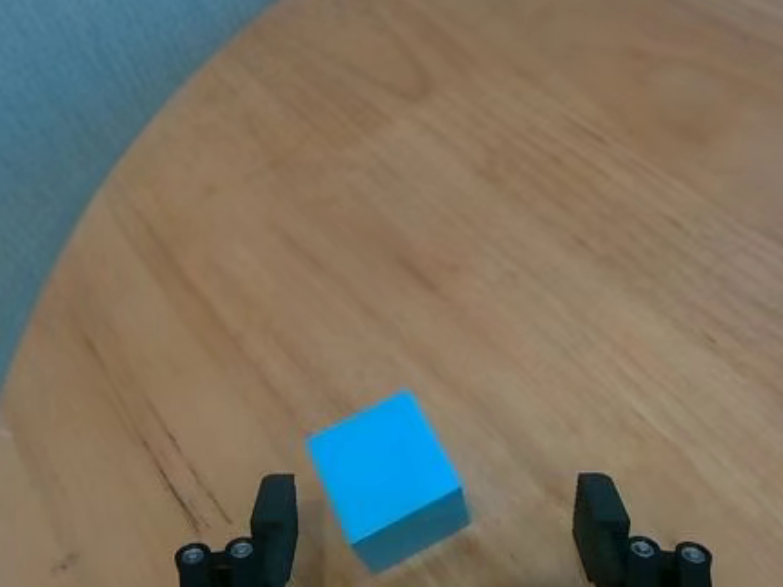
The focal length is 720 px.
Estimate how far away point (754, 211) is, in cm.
23.3
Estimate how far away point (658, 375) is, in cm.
20.8
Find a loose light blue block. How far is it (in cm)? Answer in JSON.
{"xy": [387, 477], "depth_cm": 17.2}
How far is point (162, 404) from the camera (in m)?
0.230
